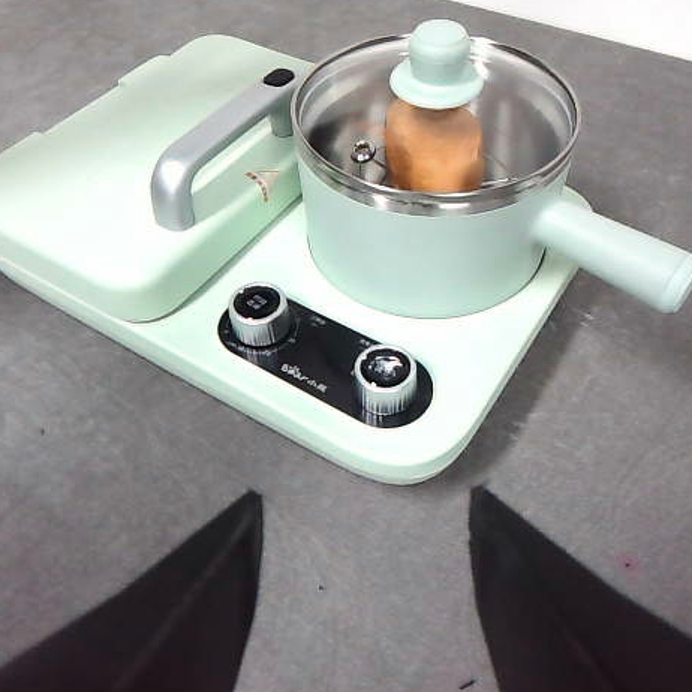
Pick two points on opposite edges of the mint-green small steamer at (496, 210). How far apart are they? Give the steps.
Physical size ≈ 15.4 cm
Edge pixels: (492, 43), (499, 302)
Size in the image = sqrt((499 - 492)^2 + (302 - 43)^2) = 259 px
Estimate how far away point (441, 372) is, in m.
0.37
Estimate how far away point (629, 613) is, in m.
0.08
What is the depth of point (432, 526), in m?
0.37
